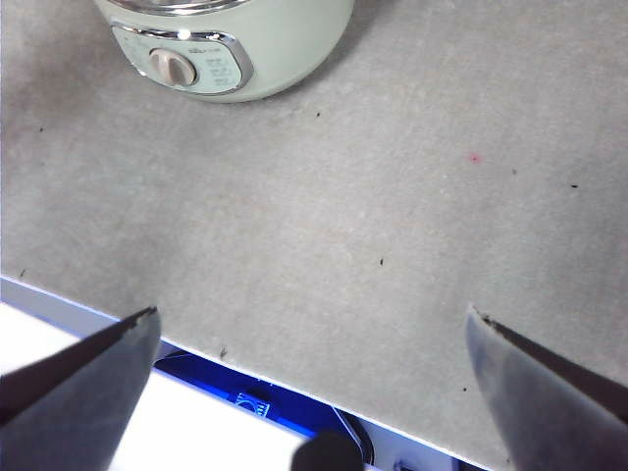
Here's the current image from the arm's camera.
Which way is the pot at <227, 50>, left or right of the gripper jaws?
Left
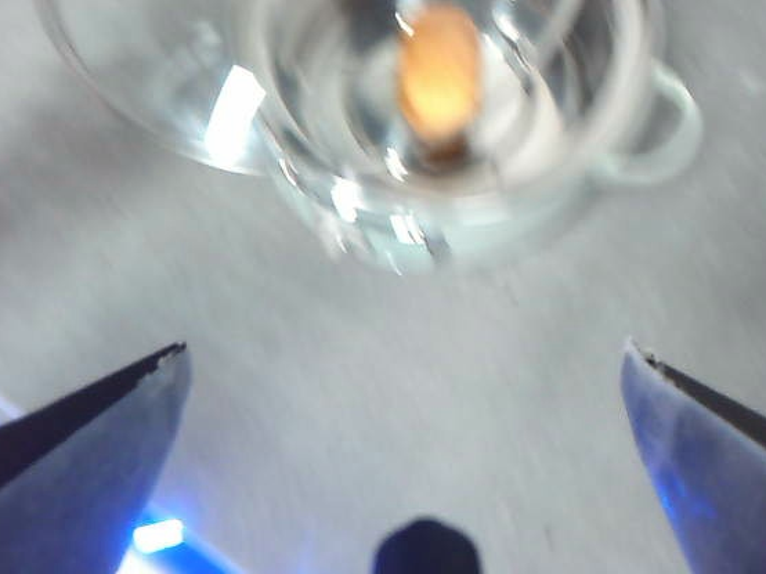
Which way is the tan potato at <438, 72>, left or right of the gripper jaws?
Right
